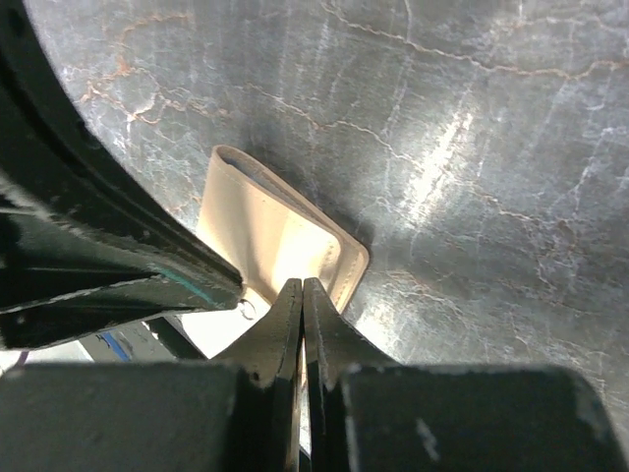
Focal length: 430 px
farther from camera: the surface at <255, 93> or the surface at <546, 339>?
The surface at <255, 93> is further.

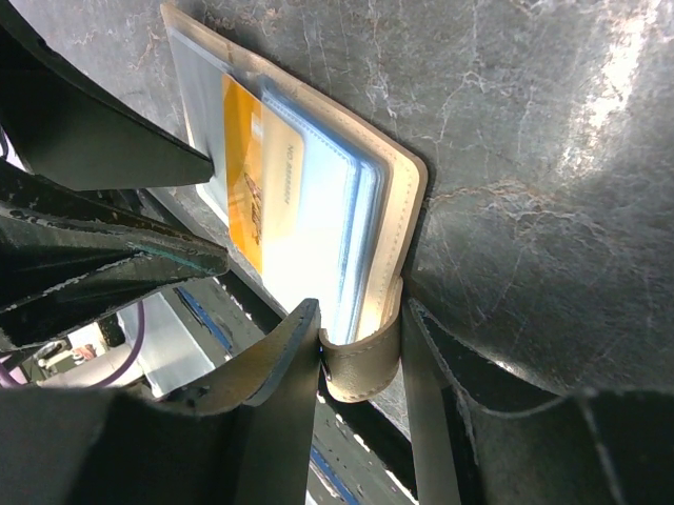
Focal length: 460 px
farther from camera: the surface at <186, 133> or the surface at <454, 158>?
The surface at <186, 133> is further.

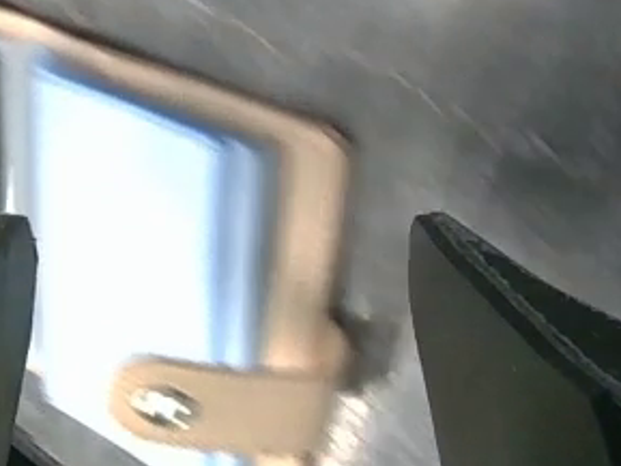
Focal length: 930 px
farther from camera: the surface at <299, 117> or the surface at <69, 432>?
The surface at <69, 432> is further.

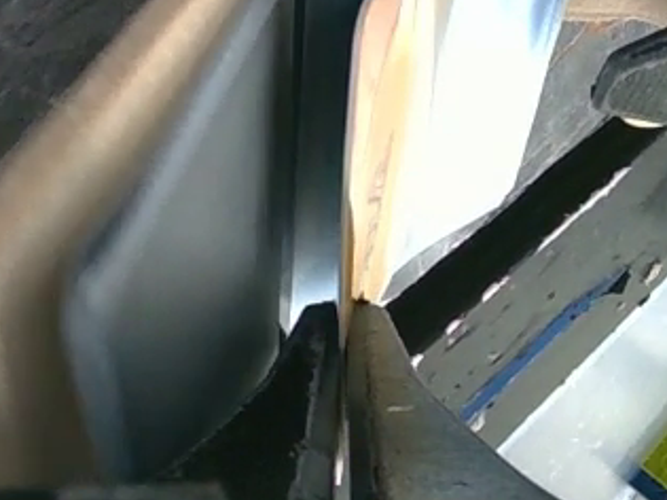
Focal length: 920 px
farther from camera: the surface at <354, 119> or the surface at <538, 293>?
The surface at <538, 293> is further.

